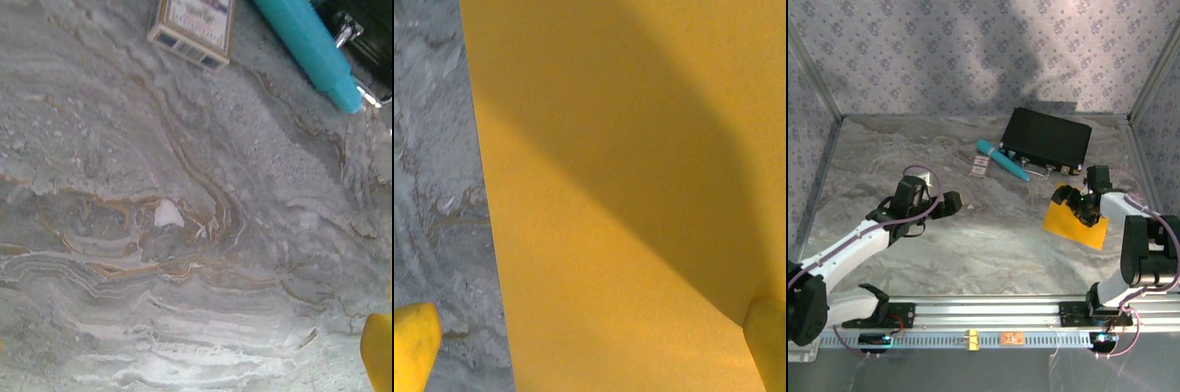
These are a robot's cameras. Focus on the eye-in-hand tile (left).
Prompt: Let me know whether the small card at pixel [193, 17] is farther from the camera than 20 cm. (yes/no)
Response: yes

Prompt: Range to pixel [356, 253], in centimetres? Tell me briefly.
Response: From the viewpoint of this photo, pixel [356, 253] is 33.2 cm away.

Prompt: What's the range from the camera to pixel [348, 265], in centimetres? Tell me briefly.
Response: Pixel [348, 265] sits 32.3 cm from the camera.

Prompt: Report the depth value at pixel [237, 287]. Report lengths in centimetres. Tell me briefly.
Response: From the lens, pixel [237, 287] is about 25.1 cm away.

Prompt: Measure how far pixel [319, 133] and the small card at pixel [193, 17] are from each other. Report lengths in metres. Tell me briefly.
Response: The distance of pixel [319, 133] from the small card at pixel [193, 17] is about 0.156 m.

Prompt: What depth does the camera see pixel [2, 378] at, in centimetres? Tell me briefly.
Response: Pixel [2, 378] appears at a camera distance of 16.3 cm.

